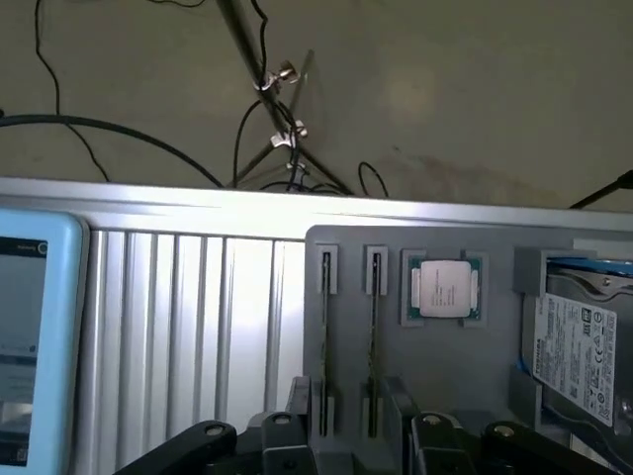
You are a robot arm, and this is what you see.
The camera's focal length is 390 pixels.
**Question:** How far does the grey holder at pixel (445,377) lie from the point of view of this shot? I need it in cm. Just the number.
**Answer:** 30.2

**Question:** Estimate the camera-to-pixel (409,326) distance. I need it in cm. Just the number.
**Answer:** 29.2

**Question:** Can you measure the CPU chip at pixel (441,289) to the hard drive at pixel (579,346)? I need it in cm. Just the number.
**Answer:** 9.0

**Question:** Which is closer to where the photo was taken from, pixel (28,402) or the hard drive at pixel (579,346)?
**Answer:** hard drive at pixel (579,346)

